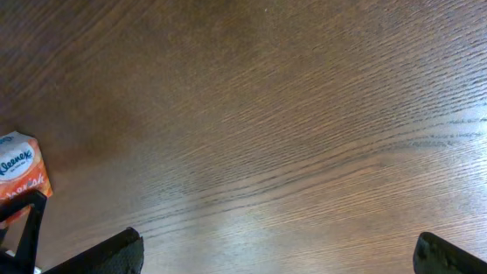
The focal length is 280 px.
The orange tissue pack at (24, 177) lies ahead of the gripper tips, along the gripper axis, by 0.152 m.
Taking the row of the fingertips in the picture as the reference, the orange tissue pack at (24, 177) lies above it.
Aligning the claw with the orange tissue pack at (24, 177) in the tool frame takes 0.238 m to the left and 0.068 m down.
